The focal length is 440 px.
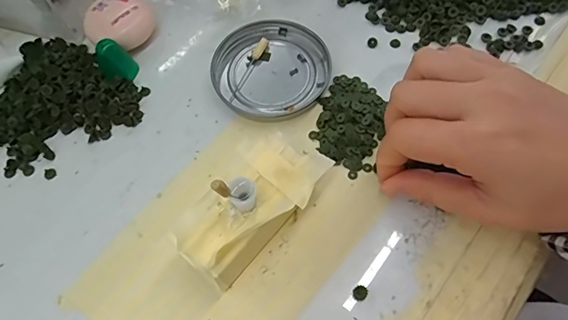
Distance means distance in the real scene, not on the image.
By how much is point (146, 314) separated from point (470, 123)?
0.192m

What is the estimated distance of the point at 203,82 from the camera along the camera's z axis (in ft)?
0.993

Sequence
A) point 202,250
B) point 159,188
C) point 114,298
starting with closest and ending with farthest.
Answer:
point 202,250 < point 114,298 < point 159,188

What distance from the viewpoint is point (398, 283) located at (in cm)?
23.9

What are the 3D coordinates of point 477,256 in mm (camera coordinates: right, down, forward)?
(106, 53, 243)

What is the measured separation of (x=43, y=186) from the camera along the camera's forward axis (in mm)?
276

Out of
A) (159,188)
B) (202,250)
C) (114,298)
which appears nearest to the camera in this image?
(202,250)

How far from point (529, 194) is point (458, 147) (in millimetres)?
38

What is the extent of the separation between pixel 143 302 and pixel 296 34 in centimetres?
20.2

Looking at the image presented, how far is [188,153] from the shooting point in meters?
0.282

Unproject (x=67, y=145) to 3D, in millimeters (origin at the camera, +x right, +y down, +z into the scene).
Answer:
(-141, -10, 288)

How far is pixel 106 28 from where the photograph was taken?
30.3 centimetres

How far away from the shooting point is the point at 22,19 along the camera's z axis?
33.0 cm

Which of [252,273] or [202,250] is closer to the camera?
[202,250]

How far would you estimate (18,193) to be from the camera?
0.275m

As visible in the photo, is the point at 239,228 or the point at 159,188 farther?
the point at 159,188

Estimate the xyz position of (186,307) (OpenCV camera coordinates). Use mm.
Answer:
(-53, 80, 239)

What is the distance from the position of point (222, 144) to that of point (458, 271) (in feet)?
0.516

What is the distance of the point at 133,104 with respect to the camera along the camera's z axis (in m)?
0.294

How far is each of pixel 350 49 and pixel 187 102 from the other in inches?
4.70

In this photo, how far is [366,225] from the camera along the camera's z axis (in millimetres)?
254

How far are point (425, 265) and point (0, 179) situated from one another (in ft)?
0.865
